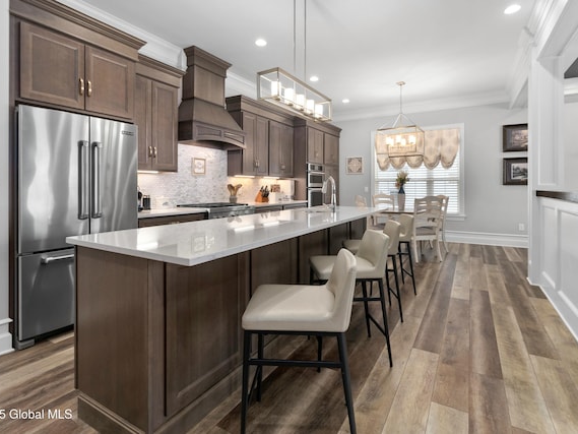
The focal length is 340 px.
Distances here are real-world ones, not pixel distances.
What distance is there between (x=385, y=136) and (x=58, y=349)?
5.42 meters

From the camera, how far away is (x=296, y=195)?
6.61 m

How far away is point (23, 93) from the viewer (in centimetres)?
241

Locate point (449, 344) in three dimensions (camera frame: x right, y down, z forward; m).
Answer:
(1.13, 0.89, 2.36)

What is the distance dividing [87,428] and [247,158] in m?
4.12

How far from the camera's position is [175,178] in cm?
446

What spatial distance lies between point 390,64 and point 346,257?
167 inches

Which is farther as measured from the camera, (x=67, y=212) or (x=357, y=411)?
(x=67, y=212)

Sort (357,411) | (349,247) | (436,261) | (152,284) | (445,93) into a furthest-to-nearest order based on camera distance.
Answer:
(445,93)
(436,261)
(349,247)
(357,411)
(152,284)

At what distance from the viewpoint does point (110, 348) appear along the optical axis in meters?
1.48

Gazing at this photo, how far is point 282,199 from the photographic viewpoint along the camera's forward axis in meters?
6.33

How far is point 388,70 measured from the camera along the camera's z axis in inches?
198

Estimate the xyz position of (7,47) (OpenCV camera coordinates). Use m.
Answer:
(-1.89, -1.14, 2.30)

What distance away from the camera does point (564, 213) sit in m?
2.78

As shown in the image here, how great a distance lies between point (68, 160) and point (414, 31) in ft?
12.2

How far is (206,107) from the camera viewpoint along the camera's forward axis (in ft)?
14.3

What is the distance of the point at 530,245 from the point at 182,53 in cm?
479

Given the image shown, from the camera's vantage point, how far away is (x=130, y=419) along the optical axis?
4.61 ft

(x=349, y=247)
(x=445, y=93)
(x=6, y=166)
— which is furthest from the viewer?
(x=445, y=93)

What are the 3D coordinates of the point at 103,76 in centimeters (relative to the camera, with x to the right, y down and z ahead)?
(-158, -119, 289)

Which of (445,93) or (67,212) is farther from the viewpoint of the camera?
(445,93)

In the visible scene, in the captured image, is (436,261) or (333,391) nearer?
(333,391)

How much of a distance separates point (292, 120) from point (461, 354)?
507 cm
